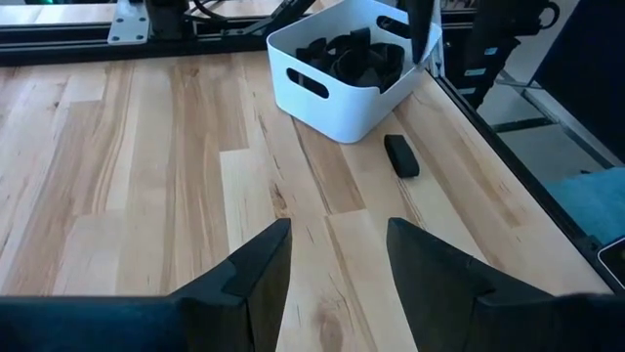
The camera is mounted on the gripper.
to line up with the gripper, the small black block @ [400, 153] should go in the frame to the left.
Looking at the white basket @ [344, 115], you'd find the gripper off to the left in this shot.
